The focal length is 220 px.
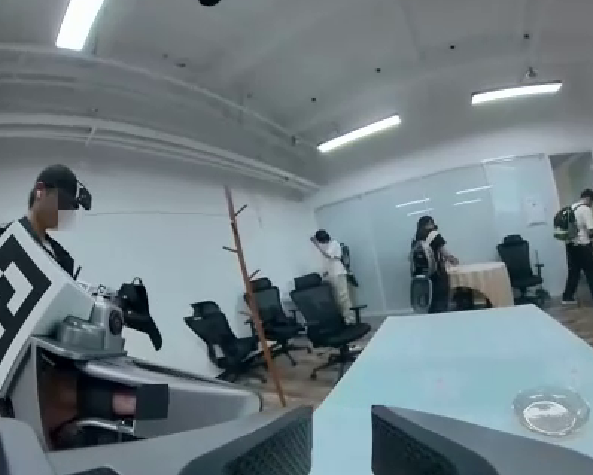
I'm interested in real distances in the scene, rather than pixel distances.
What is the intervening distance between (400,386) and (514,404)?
0.295 m

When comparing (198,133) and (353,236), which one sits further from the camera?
(353,236)

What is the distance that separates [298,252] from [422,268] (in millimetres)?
2276

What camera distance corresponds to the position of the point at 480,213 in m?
2.917

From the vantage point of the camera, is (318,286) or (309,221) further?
(309,221)

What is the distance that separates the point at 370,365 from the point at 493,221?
143.22 inches

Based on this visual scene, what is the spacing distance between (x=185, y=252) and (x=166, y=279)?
15.79 inches

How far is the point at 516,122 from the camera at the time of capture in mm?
2611

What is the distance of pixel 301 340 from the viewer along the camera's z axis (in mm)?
3275

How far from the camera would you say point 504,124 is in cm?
273.3

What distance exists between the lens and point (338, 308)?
7.560ft

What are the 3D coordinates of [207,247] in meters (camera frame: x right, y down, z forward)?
(-1.137, 0.107, 2.916)

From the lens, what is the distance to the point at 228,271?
302.5 cm

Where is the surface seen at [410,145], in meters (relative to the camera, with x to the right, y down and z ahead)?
(1.894, -1.700, 3.617)

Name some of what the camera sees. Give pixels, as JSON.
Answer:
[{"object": "dish", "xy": [550, 413]}]

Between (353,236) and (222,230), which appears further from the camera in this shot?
(353,236)

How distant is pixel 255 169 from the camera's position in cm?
342.6

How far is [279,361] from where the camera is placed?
265.4 cm
